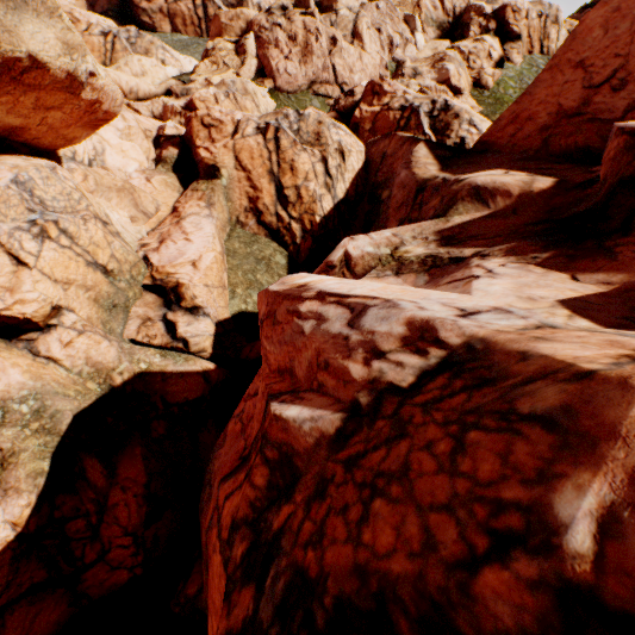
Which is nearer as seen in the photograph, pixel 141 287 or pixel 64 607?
pixel 64 607

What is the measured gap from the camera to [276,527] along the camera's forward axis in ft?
17.4

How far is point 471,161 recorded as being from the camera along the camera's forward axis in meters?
20.7

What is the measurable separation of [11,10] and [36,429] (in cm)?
1275

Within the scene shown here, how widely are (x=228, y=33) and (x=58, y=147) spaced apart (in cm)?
2704

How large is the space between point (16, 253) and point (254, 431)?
1023 cm

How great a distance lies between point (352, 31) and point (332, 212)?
24.9 m

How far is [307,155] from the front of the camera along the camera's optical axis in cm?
2349

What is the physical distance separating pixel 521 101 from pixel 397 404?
26156mm

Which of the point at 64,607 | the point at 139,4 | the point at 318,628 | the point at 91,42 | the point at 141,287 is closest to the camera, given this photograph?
the point at 318,628

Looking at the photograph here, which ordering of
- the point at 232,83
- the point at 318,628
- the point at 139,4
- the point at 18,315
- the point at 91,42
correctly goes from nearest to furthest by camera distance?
the point at 318,628 → the point at 18,315 → the point at 232,83 → the point at 91,42 → the point at 139,4

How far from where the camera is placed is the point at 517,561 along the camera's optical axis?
9.39 feet

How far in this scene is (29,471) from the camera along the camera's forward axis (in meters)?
10.6

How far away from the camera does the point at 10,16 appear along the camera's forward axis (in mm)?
10958

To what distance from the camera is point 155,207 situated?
2116 centimetres

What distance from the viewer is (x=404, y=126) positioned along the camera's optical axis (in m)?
28.3

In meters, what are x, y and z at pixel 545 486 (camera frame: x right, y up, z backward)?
(1.80, -1.33, -3.15)

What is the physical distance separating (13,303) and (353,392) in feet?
38.9

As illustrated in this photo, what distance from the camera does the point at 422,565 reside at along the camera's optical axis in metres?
3.38

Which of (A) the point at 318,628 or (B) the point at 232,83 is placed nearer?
(A) the point at 318,628

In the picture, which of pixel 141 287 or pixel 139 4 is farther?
pixel 139 4

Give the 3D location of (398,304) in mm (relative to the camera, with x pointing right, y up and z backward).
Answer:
(1559, 274, -7424)

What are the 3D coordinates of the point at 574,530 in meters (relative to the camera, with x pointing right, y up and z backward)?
(1.79, -1.48, -2.79)
